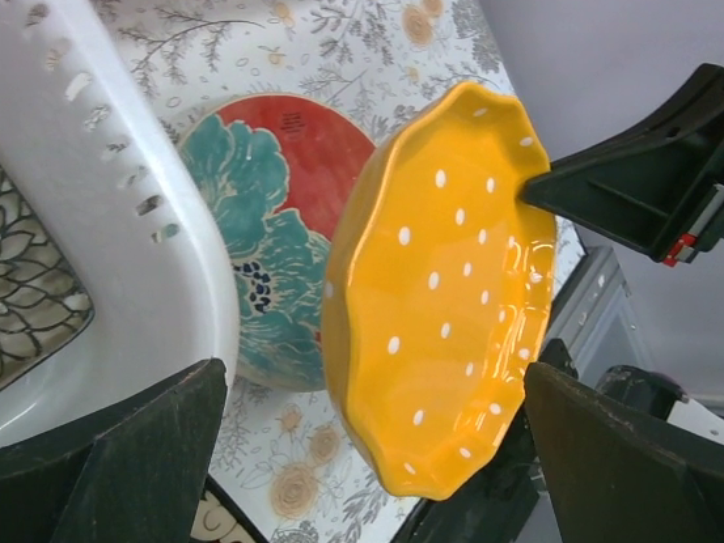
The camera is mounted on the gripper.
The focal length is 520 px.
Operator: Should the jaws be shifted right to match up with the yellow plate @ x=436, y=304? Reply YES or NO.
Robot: YES
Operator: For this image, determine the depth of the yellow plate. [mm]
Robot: The estimated depth of the yellow plate from the camera is 244 mm.
